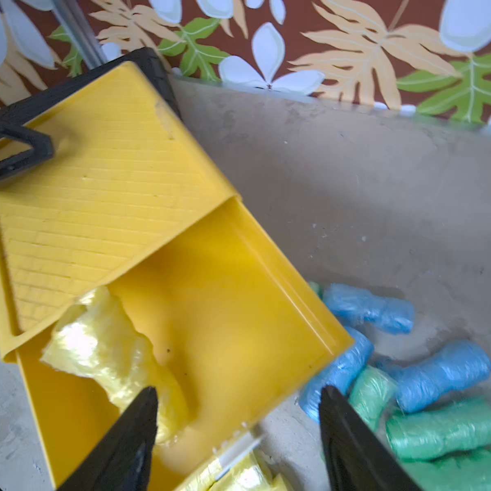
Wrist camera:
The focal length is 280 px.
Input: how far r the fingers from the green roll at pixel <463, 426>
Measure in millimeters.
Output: 307 mm
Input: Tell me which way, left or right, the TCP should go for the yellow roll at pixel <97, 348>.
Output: left
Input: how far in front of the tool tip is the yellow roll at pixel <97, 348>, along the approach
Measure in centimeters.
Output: 4.8 cm
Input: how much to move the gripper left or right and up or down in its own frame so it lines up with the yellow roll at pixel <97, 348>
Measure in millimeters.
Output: left 77 mm / down 27 mm
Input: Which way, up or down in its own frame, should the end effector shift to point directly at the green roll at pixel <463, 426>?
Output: down
